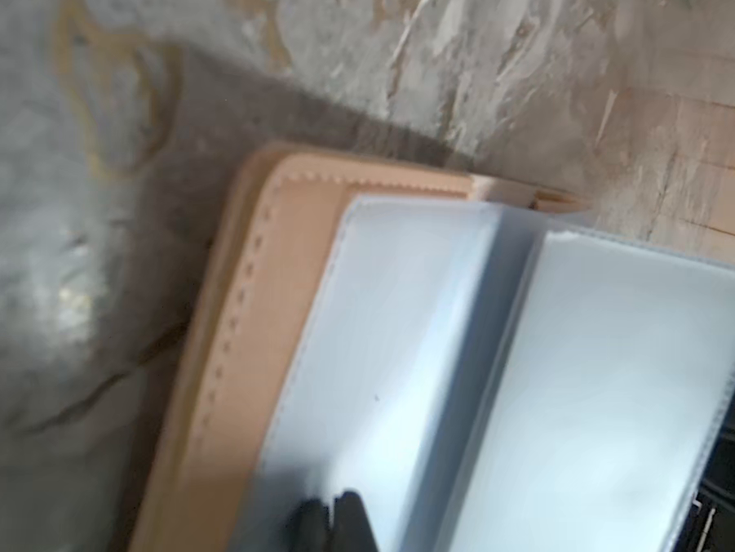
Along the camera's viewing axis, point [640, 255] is 115 millimeters out.
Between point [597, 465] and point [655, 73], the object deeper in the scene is point [655, 73].
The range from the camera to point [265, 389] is 75 millimeters.
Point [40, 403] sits 56 millimeters from the camera.
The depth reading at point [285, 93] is 68 millimeters.
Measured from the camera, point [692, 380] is 127 millimeters away.
